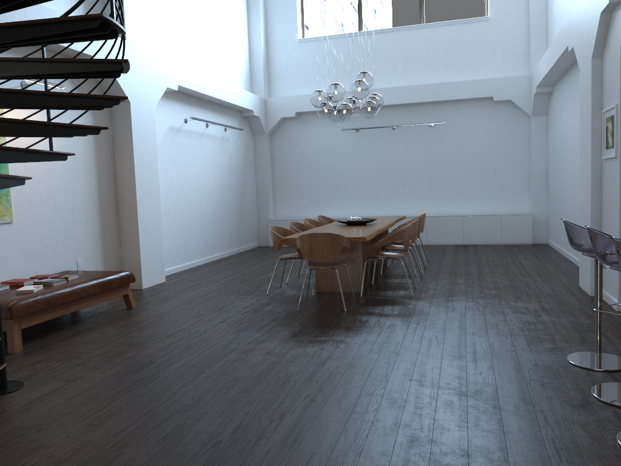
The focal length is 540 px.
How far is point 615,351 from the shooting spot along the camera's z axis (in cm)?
400

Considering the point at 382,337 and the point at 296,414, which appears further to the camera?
the point at 382,337

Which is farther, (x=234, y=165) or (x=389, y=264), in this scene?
(x=234, y=165)

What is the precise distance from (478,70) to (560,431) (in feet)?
31.8

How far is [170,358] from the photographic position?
425 cm

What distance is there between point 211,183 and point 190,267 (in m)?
1.79

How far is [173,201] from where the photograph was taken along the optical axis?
882 cm

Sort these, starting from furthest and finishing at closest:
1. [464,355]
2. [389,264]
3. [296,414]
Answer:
[389,264], [464,355], [296,414]

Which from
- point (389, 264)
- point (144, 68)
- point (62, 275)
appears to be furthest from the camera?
point (389, 264)

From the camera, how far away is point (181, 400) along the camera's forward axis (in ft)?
11.1

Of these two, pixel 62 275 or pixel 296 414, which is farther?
pixel 62 275

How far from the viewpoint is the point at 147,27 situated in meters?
7.64

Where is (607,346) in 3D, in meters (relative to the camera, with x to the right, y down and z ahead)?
(2.28, 0.87, 4.14)

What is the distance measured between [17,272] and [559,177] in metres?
8.45

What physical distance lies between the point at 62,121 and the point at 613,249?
5.94 meters

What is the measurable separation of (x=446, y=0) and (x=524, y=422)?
10629 millimetres

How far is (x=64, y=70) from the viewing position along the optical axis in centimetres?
364

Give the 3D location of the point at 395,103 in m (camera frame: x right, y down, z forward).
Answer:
(1.80, -2.73, 11.35)

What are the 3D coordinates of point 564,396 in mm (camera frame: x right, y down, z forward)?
(1518, 977, 3216)

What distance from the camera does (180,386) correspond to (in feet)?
11.9

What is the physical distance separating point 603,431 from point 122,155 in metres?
6.45

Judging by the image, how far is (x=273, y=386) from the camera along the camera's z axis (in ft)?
11.7

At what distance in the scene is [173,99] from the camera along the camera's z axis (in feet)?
29.1
